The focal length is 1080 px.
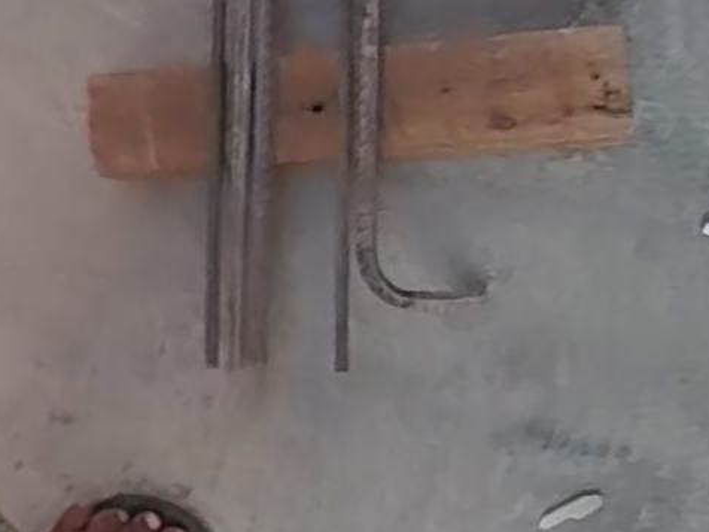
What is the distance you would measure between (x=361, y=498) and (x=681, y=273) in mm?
262

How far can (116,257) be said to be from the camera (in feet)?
2.50

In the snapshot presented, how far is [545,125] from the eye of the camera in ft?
2.22

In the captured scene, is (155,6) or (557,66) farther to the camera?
(155,6)

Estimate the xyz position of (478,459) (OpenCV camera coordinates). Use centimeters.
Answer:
(8.3, 13.0, 72.9)

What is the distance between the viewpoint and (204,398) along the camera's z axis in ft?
2.48

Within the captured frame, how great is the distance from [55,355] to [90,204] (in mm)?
112

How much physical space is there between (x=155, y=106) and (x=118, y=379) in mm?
199

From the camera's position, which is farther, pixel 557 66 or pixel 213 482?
pixel 213 482

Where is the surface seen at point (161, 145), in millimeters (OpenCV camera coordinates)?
(-127, -80, 707)

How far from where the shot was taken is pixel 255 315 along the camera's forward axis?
2.248 ft

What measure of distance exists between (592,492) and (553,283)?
0.464ft

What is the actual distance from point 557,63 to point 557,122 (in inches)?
1.44

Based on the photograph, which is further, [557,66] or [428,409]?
[428,409]

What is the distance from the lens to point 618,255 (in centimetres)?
70.7

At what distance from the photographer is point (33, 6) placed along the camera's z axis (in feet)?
2.48

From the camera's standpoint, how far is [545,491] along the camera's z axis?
727 mm

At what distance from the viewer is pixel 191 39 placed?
73.7 centimetres

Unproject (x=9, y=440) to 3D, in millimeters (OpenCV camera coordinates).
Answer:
(-252, 127, 779)

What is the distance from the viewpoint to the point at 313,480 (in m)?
0.75

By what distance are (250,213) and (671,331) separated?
0.28 meters
